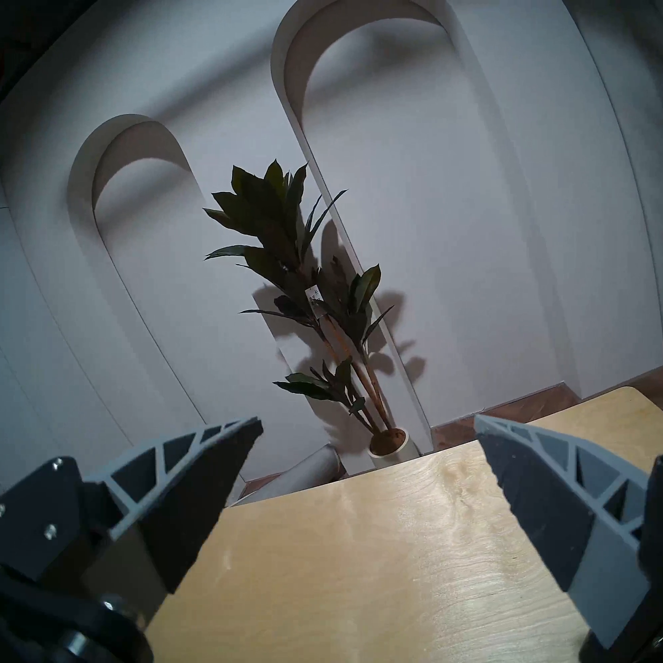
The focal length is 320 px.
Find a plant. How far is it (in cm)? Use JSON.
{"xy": [261, 208], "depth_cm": 107.4}
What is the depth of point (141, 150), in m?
1.48
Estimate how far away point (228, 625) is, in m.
0.38
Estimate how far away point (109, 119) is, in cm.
127.7
